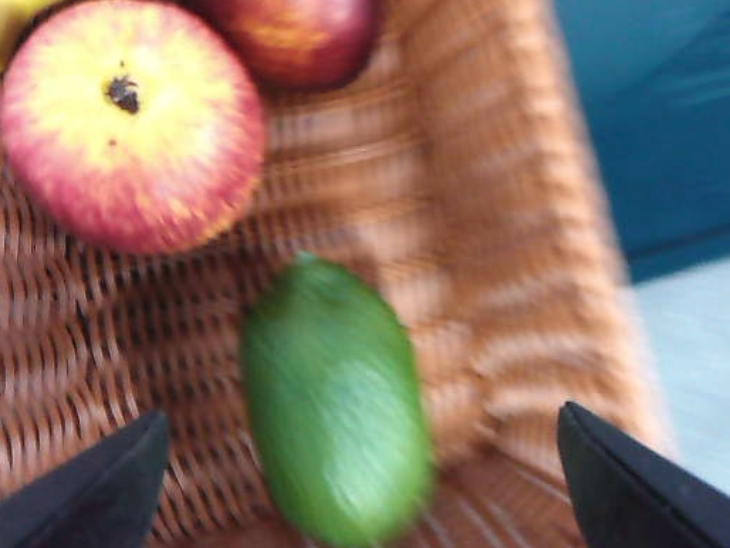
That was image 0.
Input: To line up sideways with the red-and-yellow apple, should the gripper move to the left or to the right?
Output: left
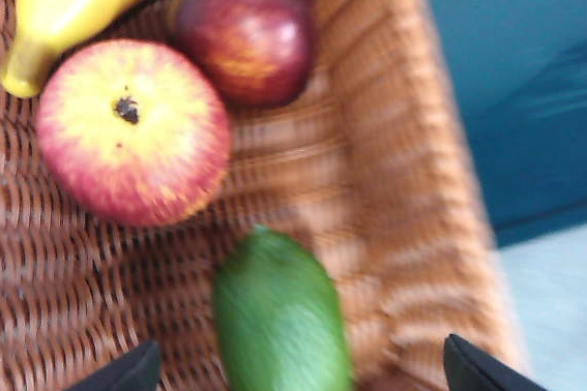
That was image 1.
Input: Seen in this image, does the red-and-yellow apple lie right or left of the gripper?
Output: left
